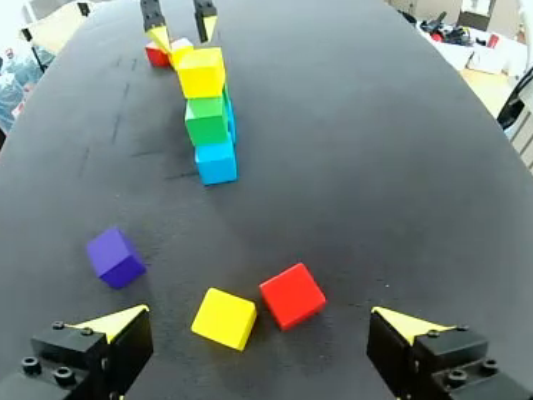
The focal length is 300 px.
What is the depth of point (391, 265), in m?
0.21
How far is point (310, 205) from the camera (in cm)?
24.2
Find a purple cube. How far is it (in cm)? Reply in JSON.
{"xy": [113, 257], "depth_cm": 19.6}
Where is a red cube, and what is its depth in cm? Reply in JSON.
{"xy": [291, 294], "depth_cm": 17.8}
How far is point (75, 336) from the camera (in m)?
0.07
